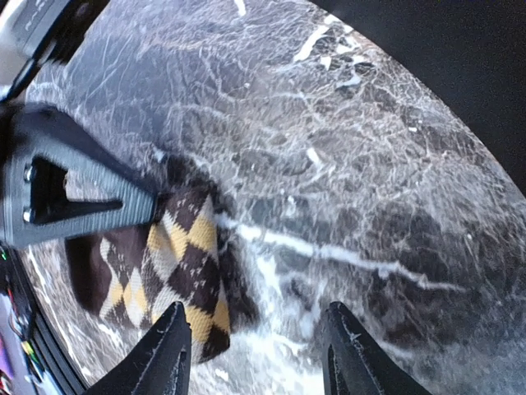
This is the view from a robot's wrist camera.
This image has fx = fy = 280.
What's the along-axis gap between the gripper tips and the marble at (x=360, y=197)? 0.039 metres
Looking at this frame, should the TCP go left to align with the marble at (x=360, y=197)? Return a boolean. False
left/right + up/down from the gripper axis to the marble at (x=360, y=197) Right 0.043 metres, up 0.038 metres
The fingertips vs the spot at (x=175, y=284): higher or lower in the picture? Lower
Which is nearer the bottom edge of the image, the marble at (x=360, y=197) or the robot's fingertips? The robot's fingertips
